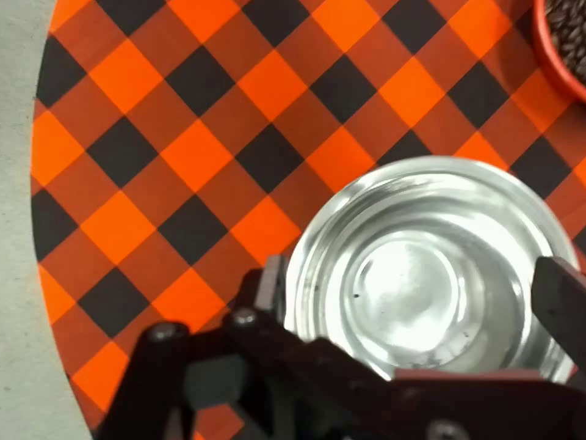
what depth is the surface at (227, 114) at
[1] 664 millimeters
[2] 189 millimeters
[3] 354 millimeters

[3]

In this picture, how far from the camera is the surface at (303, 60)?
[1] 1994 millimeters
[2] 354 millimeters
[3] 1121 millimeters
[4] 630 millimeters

[2]

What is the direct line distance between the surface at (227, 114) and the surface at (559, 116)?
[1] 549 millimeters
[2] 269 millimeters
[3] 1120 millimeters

[2]

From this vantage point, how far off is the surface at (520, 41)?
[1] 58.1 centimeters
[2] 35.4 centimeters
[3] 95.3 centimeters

[2]

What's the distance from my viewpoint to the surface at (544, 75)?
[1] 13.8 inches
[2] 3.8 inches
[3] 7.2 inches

[1]

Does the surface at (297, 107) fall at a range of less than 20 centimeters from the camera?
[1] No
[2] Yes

[1]

